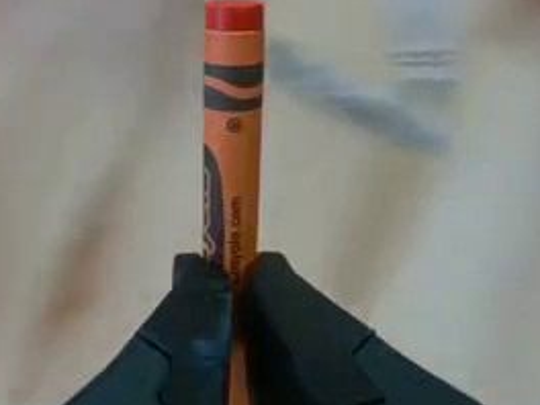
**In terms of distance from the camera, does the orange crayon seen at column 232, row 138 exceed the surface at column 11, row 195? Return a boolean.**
false

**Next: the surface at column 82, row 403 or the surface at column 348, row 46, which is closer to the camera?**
the surface at column 82, row 403

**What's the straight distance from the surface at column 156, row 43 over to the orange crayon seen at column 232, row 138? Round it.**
about 16 centimeters

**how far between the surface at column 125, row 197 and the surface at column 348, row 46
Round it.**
about 12 centimeters

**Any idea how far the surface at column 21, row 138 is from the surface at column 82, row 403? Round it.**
about 18 centimeters

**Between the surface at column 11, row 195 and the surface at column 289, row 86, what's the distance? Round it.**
about 12 centimeters

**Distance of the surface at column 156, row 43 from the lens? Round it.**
about 24 centimeters

